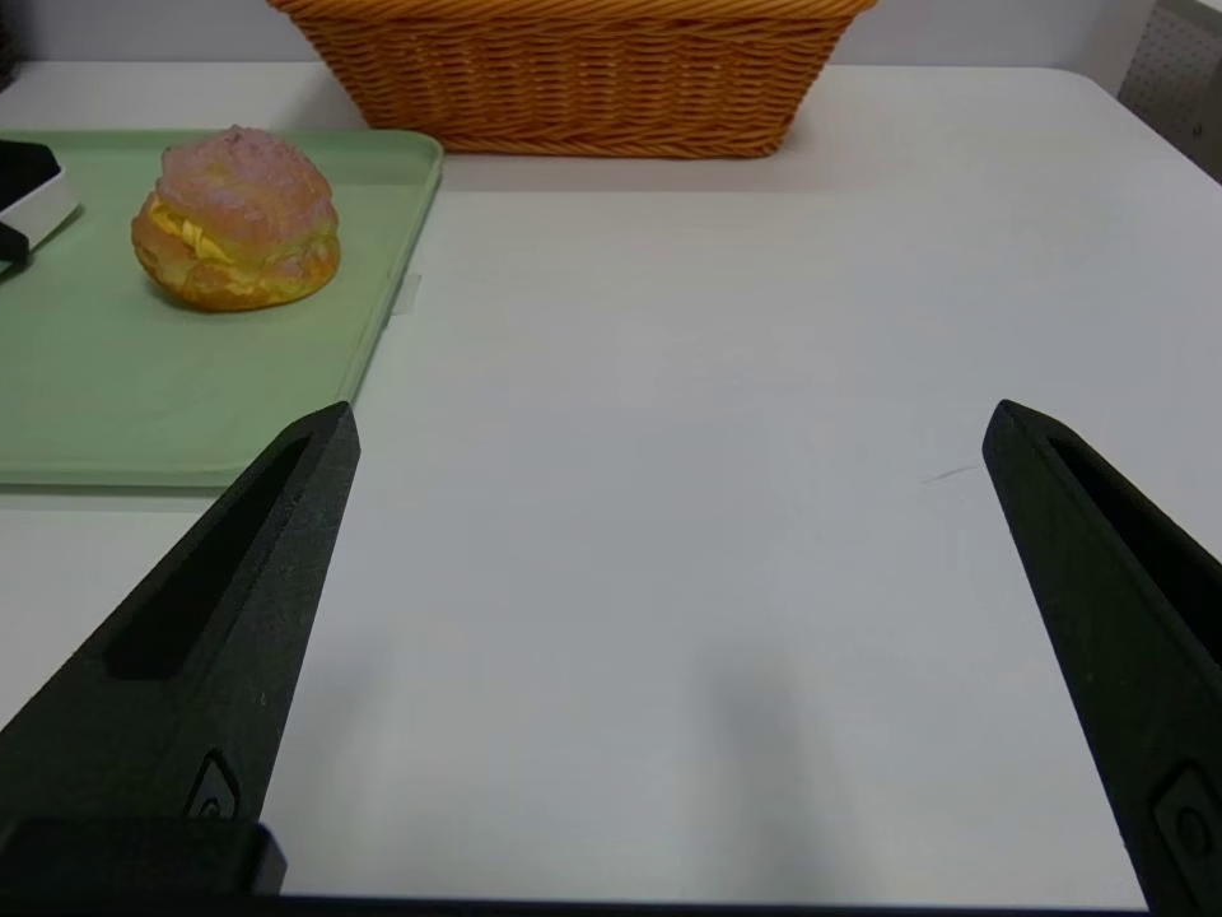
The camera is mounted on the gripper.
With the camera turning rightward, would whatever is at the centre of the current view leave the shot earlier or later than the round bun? Later
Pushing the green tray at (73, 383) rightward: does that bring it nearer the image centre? Yes
